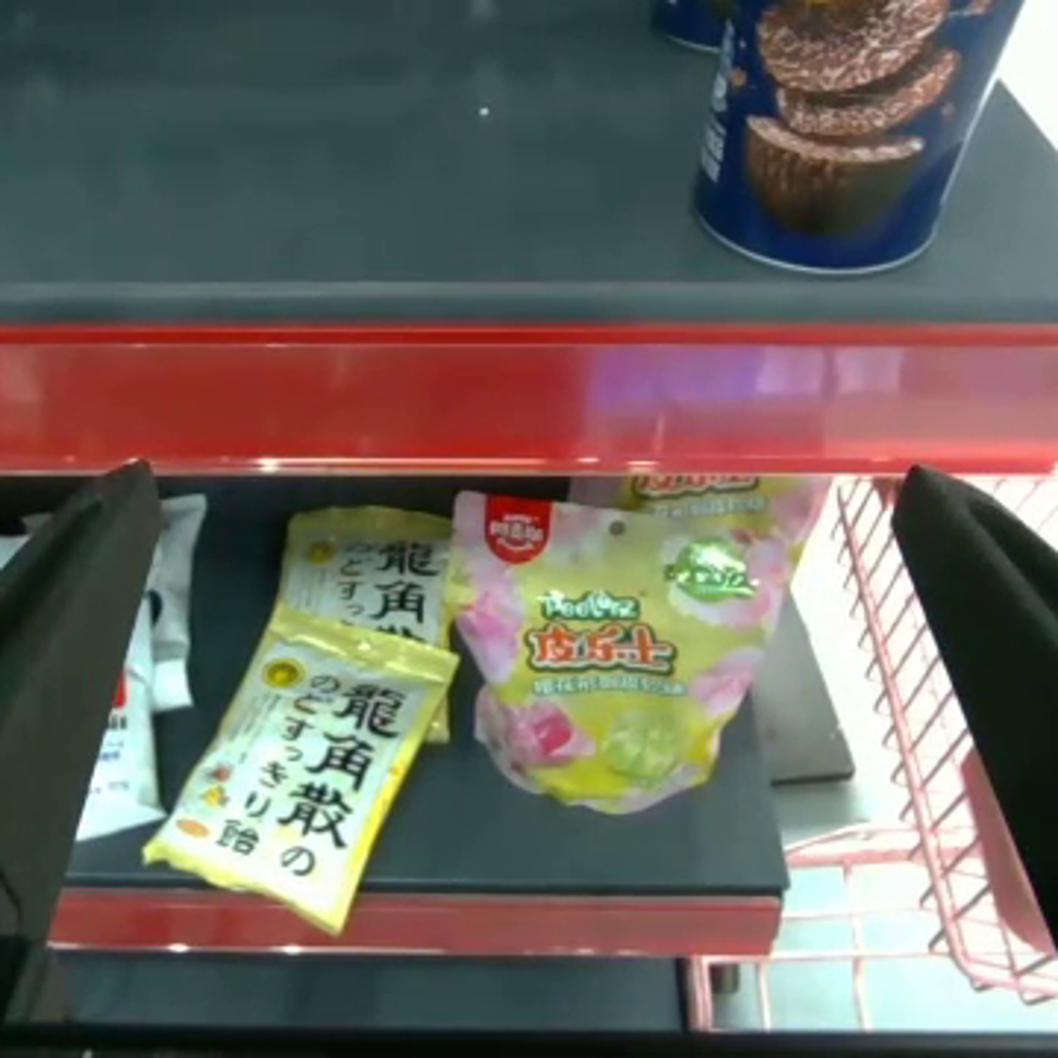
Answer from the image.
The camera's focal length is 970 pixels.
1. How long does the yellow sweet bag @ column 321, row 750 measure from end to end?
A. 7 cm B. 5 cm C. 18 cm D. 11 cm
C
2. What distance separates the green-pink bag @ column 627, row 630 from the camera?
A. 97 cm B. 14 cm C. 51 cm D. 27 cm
C
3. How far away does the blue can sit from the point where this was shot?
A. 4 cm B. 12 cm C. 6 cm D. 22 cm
D
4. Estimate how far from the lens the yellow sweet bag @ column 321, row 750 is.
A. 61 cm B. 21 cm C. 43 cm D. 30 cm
A
